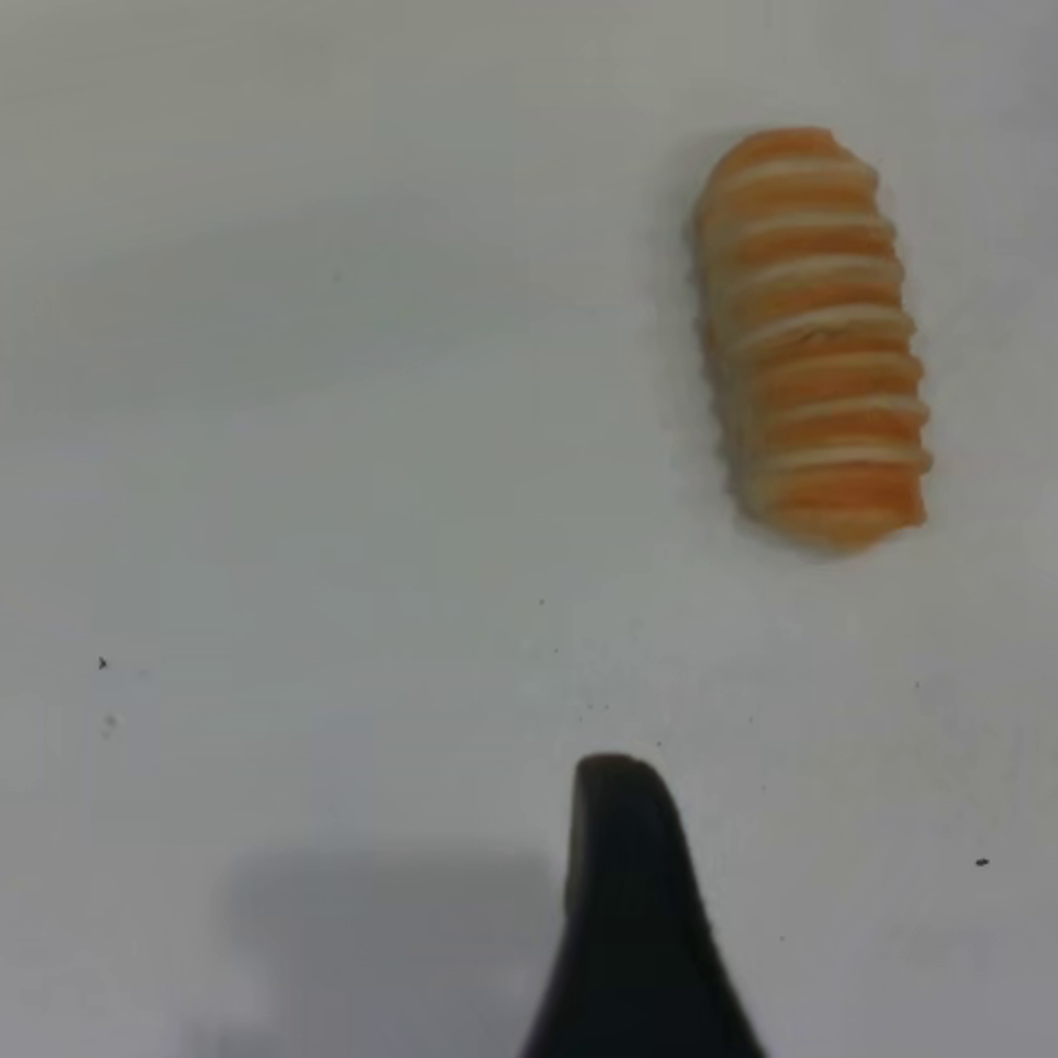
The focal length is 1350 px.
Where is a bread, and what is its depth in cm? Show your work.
Position in the image: (816, 369)
Opposite edges: (776, 130), (845, 547)
Apparent size = √((845 − 776)² + (547 − 130)²) = 423 px
Real size ≈ 13.7 cm
Distance = focal length × real size / apparent size = 1350 × 13.7 / 423 = 43.7 cm
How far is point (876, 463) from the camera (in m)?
0.41
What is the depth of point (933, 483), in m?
0.45
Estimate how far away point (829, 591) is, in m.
0.44
